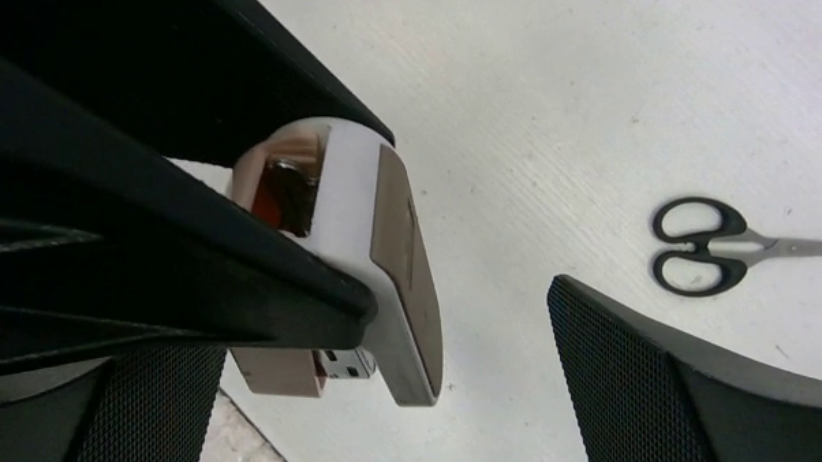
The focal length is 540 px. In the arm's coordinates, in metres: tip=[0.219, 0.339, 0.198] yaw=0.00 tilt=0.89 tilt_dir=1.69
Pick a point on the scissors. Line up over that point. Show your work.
Scissors: at (703, 245)
Where the gripper would land: (390, 276)
Gap right in the image ≈ 0.157 m
Gap up in the image ≈ 0.000 m
Image right, in the arm's axes = (cos(yaw), sin(yaw)) = (cos(0.00), sin(0.00)) = (1.000, 0.000)
Image up, in the arm's axes = (-sin(yaw), cos(yaw)) = (0.000, 1.000)
Move = gap right × image right + gap up × image up = 0.157 × (1.000, 0.000) + 0.000 × (0.000, 1.000) = (0.157, 0.000) m
Goal = tip + move = (0.219, 0.339) + (0.157, 0.000) = (0.376, 0.339) m
Distance to move = √(0.157² + 0.000²) = 0.157 m
Already lined up (within 0.02 m)? 0.157 ≥ 0.02, so no
